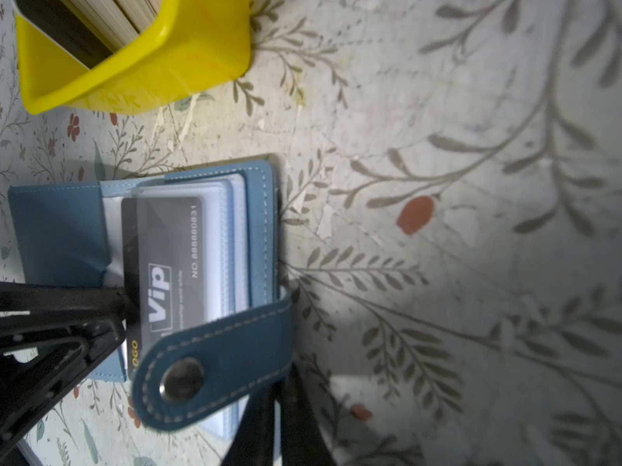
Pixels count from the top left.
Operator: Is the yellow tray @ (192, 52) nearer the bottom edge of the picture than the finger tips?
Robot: No.
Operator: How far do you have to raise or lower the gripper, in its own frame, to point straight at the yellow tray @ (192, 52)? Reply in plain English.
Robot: The TCP, moving up or down in gripper coordinates to center on the yellow tray @ (192, 52), needs to go 9.6 cm up.
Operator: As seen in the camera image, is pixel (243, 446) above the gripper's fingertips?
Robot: No.
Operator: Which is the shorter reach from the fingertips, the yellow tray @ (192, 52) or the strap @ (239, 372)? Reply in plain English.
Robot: Between the yellow tray and the strap @ (239, 372), the end effector is closest to the strap.
